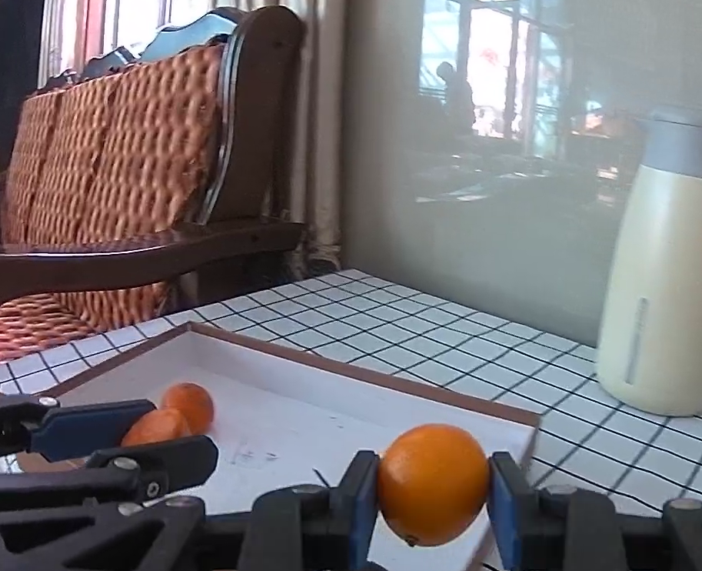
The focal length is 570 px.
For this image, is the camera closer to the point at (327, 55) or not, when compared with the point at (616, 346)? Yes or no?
no
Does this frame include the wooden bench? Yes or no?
yes
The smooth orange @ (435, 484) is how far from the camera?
That's 124 mm.
